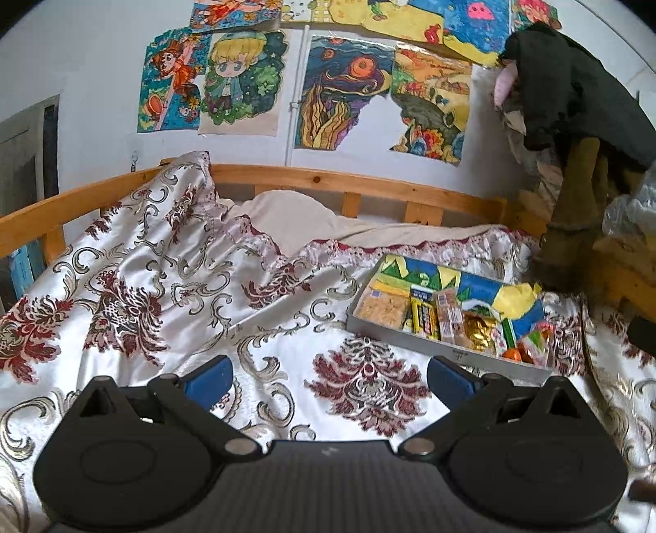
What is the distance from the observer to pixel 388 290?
0.60m

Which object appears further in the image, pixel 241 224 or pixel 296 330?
pixel 241 224

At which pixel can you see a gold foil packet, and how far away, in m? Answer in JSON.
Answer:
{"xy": [480, 328], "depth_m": 0.456}

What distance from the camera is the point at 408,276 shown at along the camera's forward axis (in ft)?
2.11

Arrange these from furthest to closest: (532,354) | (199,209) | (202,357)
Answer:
(199,209) > (532,354) > (202,357)

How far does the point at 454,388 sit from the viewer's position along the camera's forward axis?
109mm

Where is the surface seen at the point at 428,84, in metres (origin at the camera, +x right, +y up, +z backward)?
(0.303, 0.619, -0.756)

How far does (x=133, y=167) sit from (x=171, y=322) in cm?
77.6

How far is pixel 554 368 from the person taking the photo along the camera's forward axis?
16.10 inches

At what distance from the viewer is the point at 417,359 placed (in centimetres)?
44.1

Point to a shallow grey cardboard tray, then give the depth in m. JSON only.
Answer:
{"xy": [412, 339], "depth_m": 0.445}

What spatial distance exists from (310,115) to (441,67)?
0.45 m

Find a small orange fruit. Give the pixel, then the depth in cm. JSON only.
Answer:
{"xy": [513, 355], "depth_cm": 40.2}

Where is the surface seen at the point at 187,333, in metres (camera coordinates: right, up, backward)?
(-0.206, -0.069, -0.401)

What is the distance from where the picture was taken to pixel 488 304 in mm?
572

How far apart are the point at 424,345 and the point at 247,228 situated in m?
0.48

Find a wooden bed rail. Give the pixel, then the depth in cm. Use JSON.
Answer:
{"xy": [328, 178], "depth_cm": 83.4}

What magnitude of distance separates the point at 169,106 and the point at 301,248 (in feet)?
2.22

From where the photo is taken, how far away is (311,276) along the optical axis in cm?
59.1

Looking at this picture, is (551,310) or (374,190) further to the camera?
(374,190)

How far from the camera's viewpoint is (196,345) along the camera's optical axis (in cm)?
37.9
